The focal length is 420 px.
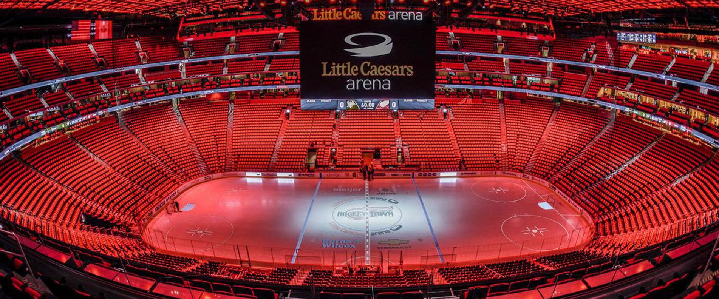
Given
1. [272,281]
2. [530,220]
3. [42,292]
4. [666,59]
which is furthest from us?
[666,59]

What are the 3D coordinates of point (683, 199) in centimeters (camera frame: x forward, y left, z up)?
(2269, -1743, -269)

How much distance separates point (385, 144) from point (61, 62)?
2532 cm

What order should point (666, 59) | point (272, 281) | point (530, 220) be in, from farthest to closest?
1. point (666, 59)
2. point (530, 220)
3. point (272, 281)

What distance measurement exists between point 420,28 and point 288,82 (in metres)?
18.4

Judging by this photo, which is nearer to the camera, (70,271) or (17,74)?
(70,271)

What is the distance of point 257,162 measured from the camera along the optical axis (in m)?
33.4

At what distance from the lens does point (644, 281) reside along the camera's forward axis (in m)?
10.0

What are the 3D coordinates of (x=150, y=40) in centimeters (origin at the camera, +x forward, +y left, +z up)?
(3766, 1863, 977)

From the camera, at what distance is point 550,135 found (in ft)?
114

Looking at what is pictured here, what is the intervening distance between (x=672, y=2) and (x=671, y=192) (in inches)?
423

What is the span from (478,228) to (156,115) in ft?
92.3

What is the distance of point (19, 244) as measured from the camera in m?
8.29

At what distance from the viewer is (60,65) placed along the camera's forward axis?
31062 mm

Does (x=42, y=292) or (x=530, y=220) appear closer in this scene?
(x=42, y=292)

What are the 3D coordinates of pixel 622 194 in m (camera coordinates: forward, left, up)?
(25.83, -16.11, -2.79)

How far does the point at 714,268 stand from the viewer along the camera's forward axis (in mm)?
9453

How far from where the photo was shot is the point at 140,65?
34.2 metres

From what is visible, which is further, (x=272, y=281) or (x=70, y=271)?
(x=272, y=281)

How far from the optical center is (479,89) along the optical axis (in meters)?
39.9

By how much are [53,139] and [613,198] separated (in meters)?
37.3

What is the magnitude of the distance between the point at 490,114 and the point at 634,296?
30.2 metres

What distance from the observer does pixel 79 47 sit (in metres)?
33.8
